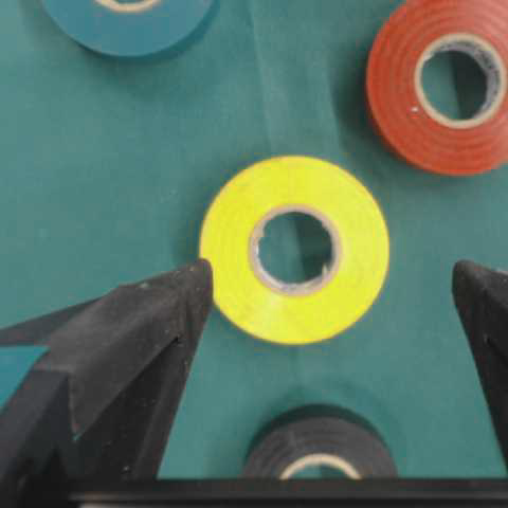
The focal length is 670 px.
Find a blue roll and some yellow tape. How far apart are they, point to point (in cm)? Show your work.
Blue roll: pixel (111, 26), depth ≈ 26.1 cm
Yellow tape: pixel (292, 314), depth ≈ 27.0 cm
Difference in the image plane ≈ 13.3 cm
Depth difference = 27.0 - 26.1 = 0.9 cm
Straight-line distance = √(difference in the image plane² + depth difference²) = √(13.3² + 0.9²) = 13.3 cm
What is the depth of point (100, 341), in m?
0.104
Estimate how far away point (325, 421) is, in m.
0.275
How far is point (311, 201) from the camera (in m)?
0.268
